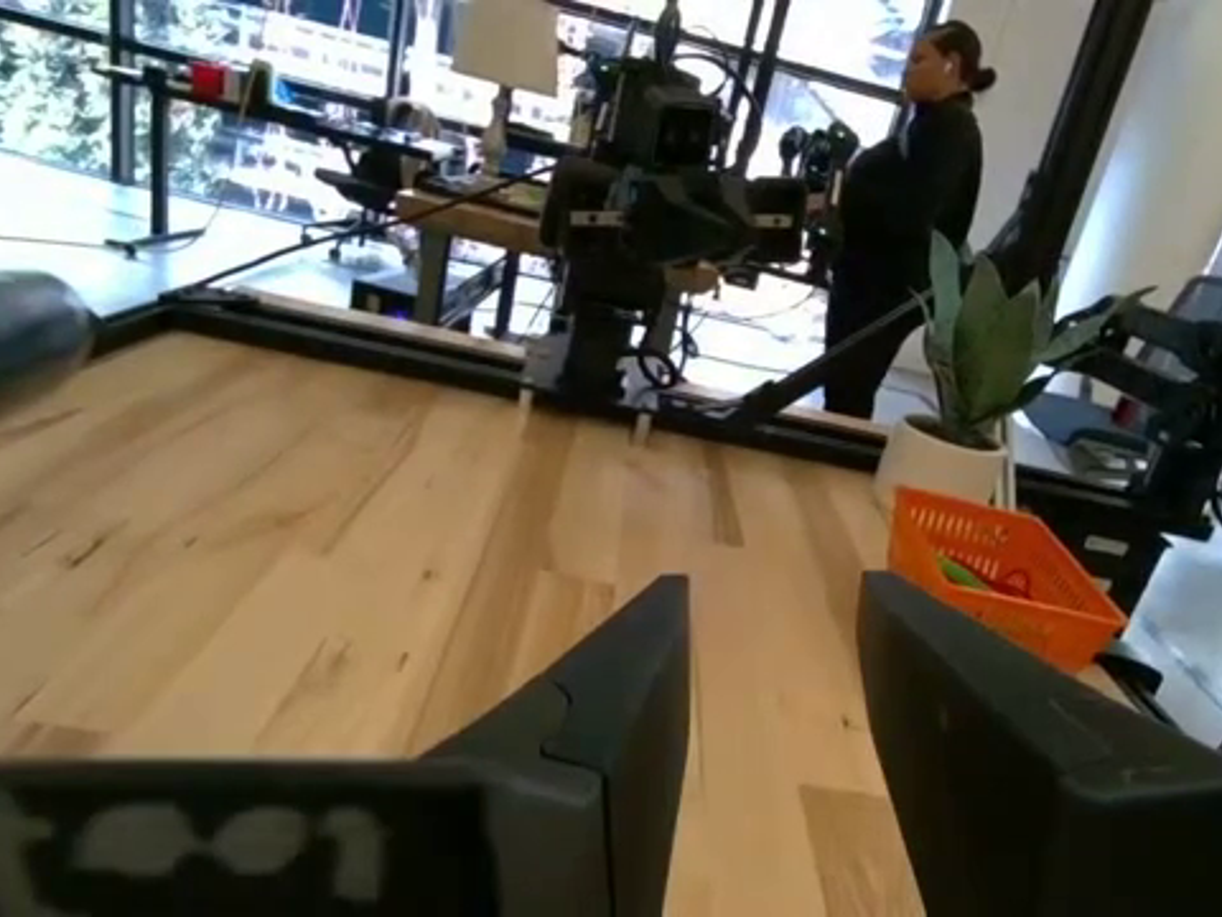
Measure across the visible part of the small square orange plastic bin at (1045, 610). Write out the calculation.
True size ≈ 16.0 cm
Edge pixels: (898, 507), (1116, 633)
Size in the image = √((1116 − 898)² + (633 − 507)²) = 252 px
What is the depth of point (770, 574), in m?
0.546
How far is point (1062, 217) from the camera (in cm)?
69.3
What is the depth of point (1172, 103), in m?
3.825
